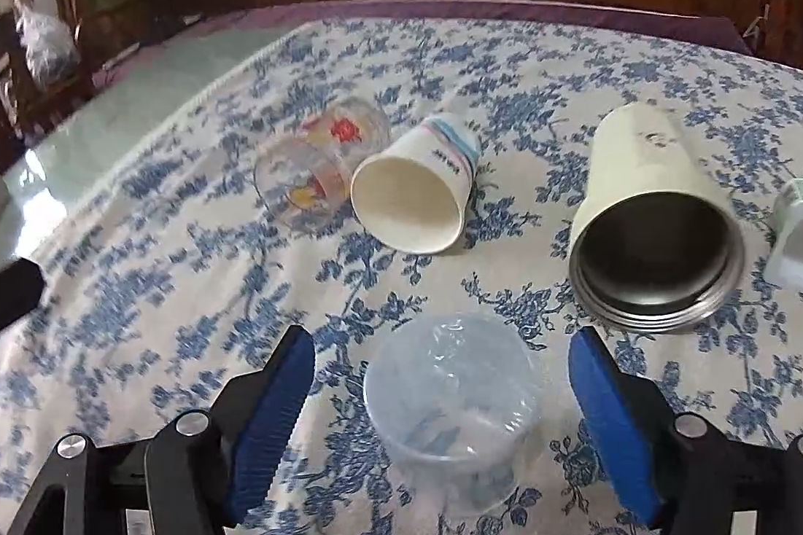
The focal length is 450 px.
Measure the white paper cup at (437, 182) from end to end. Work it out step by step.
Real span ~ 9.0 cm
Endpoints: (367, 230), (479, 154)
Span in pixels = sqrt((479 - 367)**2 + (230 - 154)**2) = 135 px
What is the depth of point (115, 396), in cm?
20.8
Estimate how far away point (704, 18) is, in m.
0.95
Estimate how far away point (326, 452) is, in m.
0.19
